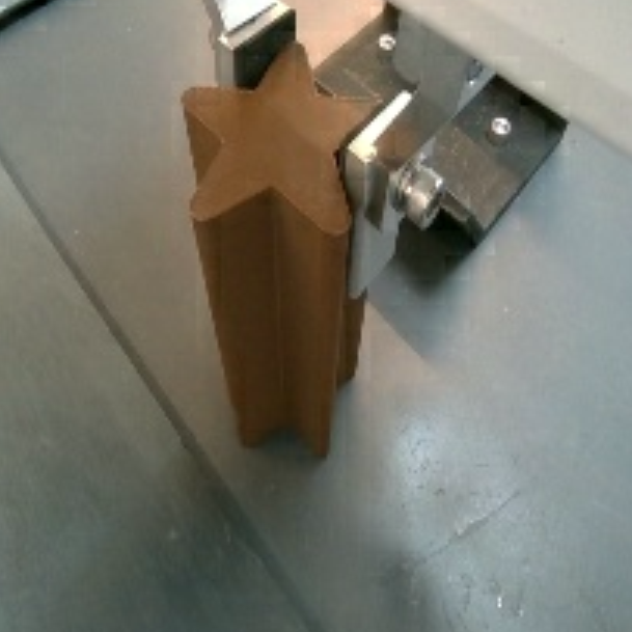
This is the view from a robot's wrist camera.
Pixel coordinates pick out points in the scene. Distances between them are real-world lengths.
How far from the spot at pixel 225,440 is the spot at pixel 322,412? No need to be exact. -> 5 centimetres
How far from the camera would you say the spot at pixel 272,496 is? No need to be exact. -> 18 centimetres
How far does the camera sit from the spot at pixel 225,440? No need to be exact. -> 19 centimetres
From the camera's point of view, is the spot at pixel 216,502 more than 10 centimetres away? -> yep
What's the 3D distance the spot at pixel 546,381 to the spot at pixel 135,269? No need to be exact. -> 18 centimetres
Quick one: how much further out is the spot at pixel 546,381 than the spot at pixel 322,412? No need to be exact. -> 4 centimetres
Not the pixel distance, the real one: how far is the spot at pixel 272,496 from the spot at pixel 624,126? No need to be exact. -> 15 centimetres
How far is the spot at pixel 624,126 from where the picture was taken? No need to be exact. -> 7 centimetres
